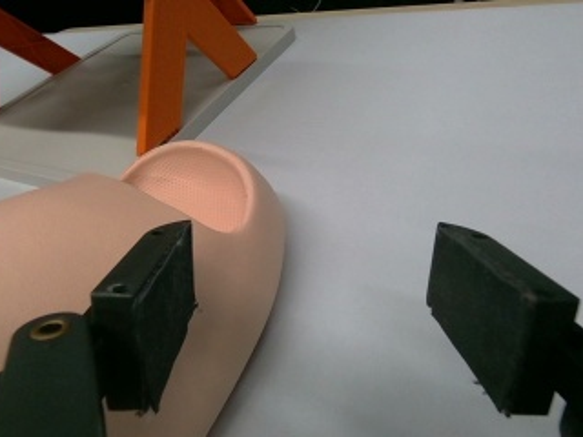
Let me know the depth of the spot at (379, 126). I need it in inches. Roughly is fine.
10 inches
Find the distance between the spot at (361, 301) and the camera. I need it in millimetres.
162 millimetres
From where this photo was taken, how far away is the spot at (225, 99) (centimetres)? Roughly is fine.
30 centimetres
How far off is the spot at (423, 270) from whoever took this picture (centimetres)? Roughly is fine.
17 centimetres
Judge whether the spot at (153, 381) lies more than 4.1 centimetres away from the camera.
Yes
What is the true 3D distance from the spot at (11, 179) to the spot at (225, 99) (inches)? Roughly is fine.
7 inches
